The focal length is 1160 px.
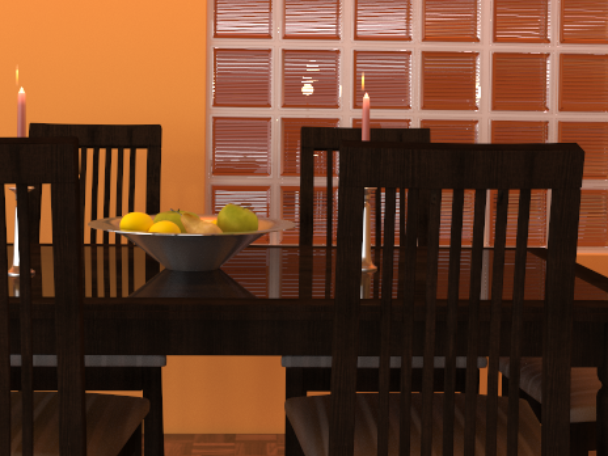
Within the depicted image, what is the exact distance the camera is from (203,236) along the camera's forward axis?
177 centimetres

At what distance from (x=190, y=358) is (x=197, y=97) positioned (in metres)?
0.67

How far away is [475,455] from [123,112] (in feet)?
5.79

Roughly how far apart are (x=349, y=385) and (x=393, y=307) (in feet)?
0.67

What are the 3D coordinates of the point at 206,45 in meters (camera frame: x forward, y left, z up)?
(2.94, 0.25, 0.47)

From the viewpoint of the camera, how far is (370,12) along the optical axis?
296 centimetres

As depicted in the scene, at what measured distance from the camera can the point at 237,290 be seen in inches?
65.9

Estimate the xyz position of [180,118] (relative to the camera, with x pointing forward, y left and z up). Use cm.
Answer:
(295, 32, 28)

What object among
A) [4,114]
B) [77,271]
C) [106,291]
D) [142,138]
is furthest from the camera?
[4,114]

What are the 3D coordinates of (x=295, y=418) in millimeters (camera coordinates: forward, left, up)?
(1676, 12, -270)

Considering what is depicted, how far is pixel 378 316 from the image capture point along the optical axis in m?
1.56

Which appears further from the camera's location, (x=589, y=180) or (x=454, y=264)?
(x=589, y=180)

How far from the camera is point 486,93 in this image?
300cm

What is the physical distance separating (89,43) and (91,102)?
0.49 ft

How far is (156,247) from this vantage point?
1815 millimetres

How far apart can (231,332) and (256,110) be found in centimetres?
145

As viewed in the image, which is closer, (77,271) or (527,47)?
(77,271)

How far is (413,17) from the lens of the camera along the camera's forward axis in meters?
2.96

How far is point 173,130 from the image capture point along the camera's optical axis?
9.69ft

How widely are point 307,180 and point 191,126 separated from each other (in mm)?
589

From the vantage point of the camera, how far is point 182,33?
2.93 m

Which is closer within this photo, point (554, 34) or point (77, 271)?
point (77, 271)

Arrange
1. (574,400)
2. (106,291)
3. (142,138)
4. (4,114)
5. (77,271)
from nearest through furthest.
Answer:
(77,271) < (106,291) < (574,400) < (142,138) < (4,114)
